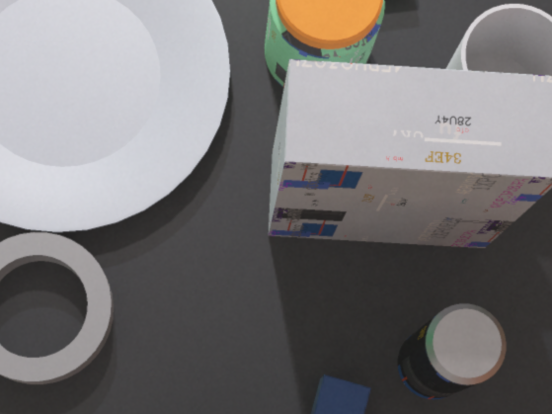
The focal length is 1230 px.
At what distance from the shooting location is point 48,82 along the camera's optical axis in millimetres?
964

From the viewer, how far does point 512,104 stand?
0.756m

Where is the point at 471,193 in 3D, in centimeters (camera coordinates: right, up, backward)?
(12.5, 0.9, -79.0)

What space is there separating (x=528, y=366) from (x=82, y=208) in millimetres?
358

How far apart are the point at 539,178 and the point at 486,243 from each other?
0.644 ft

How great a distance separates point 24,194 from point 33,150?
38mm

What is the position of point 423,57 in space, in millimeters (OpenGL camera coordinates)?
(118, 120, -989)

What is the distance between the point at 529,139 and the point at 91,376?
1.232 ft

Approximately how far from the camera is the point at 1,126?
954mm

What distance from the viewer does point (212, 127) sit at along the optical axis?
3.106ft

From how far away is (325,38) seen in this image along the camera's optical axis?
0.859 metres

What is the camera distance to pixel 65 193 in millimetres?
938

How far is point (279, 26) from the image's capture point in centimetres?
87.8

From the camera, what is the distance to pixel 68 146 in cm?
95.3

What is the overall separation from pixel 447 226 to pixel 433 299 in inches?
3.16

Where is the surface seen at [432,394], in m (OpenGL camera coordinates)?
(0.113, -0.135, -0.892)

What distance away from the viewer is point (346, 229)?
914 mm
